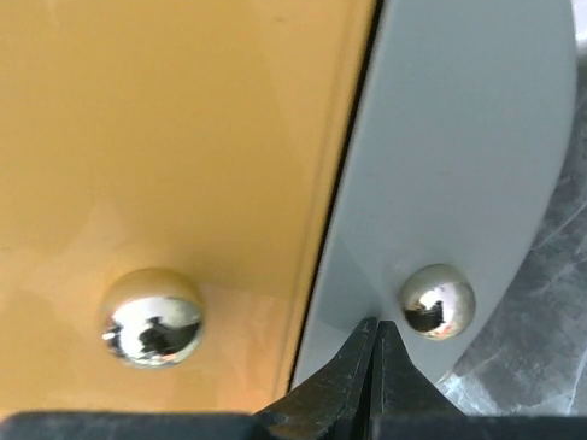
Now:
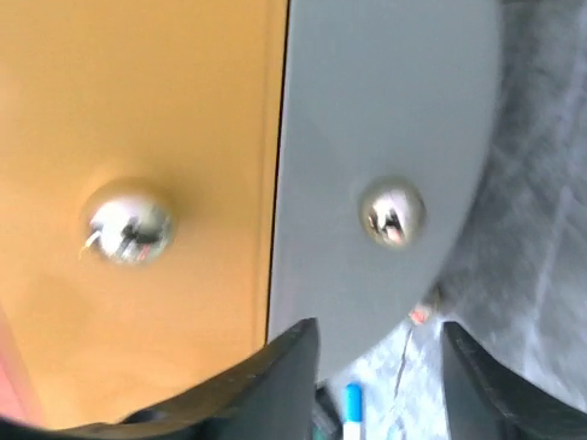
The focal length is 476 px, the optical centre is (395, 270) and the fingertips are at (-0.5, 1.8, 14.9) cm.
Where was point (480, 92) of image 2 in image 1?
[543, 171]
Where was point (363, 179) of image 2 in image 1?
[408, 265]
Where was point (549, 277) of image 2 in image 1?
out of view
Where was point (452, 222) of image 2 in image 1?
[491, 298]
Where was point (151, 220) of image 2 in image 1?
[177, 321]
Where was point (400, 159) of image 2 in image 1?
[448, 242]
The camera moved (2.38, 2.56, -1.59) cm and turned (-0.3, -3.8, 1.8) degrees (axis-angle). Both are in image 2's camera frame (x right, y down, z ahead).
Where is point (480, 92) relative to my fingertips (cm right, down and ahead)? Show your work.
Same point in image 1: (543, 171)
Lens distortion: small
With the camera's turn undone = (543, 171) rotated by (0.3, 3.8, -1.8) degrees = (575, 161)
Parallax in x = 575 - 480 = 95 px
Pixels from centre = 575 - 395 = 180 px
Depth = (focal length * move right - pixels from centre * move ahead) / parallax = (476 * 2.38 - 180 * (-1.59)) / 95 = (1132.88 - (-286.2)) / 95 = 1419.08 / 95 = 14.9 cm
Right of the camera = (x - centre x) * depth / focal length = (480 - 395) * 14.9 / 476 = 2.7 cm
Down from the camera = (y - centre y) * depth / focal length = (92 - 270) * 14.9 / 476 = -5.6 cm
From the fingertips = (right, down, depth) - fingertips = (2.7, -5.6, 14.9) - (-0.5, 1.8, 14.9) = (3.2, -7.4, 0.0) cm
Between the fingers? no
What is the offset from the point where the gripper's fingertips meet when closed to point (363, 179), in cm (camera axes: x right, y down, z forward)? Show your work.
Same point in image 1: (408, 265)
Lens distortion: small
With the camera's turn undone = (408, 265) rotated by (0.3, 3.8, -1.8) degrees = (439, 262)
Parallax in y = 262 - 179 = 83 px
Pixels from centre = 262 - 270 = -8 px
Depth = (focal length * move down - pixels from centre * move ahead) / parallax = (476 * 2.56 - (-8) * (-1.59)) / 83 = (1218.56 - 12.72) / 83 = 1205.84 / 83 = 14.5 cm
Right of the camera = (x - centre x) * depth / focal length = (363 - 395) * 14.5 / 476 = -1.0 cm
Down from the camera = (y - centre y) * depth / focal length = (179 - 270) * 14.5 / 476 = -2.8 cm
From the fingertips = (right, down, depth) - fingertips = (-1.0, -2.8, 14.5) - (-0.5, 1.8, 14.9) = (-0.5, -4.6, -0.4) cm
Between the fingers? no
